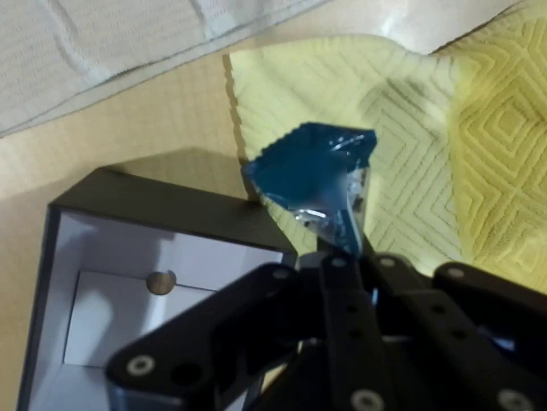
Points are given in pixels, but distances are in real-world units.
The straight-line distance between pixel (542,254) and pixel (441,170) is 126 mm.
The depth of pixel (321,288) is 116 mm.
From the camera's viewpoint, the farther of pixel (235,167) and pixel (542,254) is pixel (542,254).
